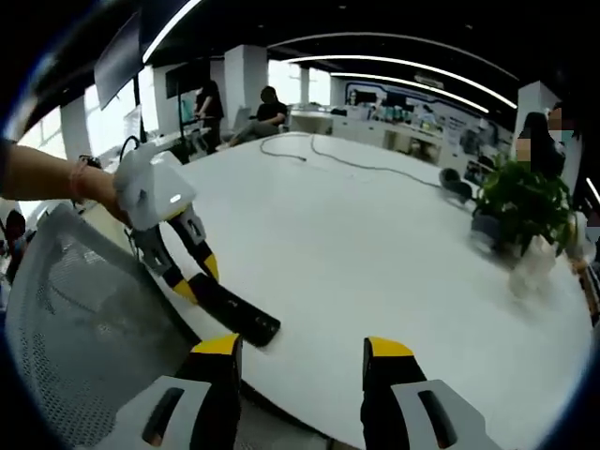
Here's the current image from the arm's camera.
est. distance the point at (x=173, y=135) to the point at (x=228, y=81) (m):
2.03
the point at (x=295, y=170) distance to camera (m):
0.62
more distant: the point at (x=315, y=385) or the point at (x=173, y=135):
point at (x=173, y=135)
